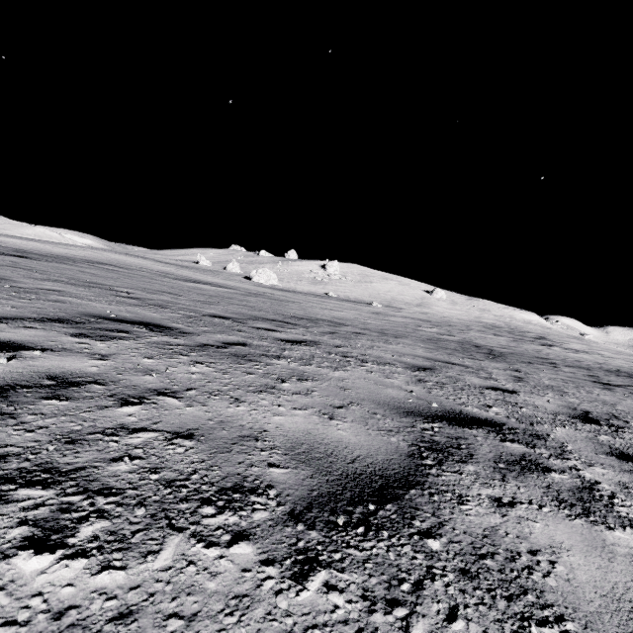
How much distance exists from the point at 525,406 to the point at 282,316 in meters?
7.10

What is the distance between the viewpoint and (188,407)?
2.00 metres

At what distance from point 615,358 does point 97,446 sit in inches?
1379

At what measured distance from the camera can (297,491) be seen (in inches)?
54.3

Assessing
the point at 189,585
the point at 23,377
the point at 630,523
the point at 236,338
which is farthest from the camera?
the point at 236,338

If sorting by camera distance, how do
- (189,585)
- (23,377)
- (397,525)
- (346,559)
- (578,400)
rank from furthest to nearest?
(578,400) → (23,377) → (397,525) → (346,559) → (189,585)

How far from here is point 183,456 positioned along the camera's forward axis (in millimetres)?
1473

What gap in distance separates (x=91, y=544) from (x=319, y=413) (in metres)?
1.56

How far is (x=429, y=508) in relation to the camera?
1.44 meters

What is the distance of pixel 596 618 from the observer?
40.3 inches

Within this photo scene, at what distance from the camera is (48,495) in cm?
109

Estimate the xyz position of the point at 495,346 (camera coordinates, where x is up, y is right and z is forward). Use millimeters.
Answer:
(-1552, 9184, 16281)

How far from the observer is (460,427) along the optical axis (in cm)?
264

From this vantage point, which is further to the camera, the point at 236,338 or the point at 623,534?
the point at 236,338

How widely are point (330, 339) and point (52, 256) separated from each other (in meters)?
16.7

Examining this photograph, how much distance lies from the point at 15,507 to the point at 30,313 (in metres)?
3.64

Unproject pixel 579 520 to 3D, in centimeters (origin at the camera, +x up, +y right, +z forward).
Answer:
(-102, 131, 158)

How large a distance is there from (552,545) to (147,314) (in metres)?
5.56

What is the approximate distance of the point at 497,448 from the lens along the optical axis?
2340 mm

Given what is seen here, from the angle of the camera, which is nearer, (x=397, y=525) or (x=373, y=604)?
(x=373, y=604)

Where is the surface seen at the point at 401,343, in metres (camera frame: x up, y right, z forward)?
(-0.75, 2.34, 8.77)

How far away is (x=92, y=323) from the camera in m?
3.77

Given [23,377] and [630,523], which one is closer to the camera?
[630,523]
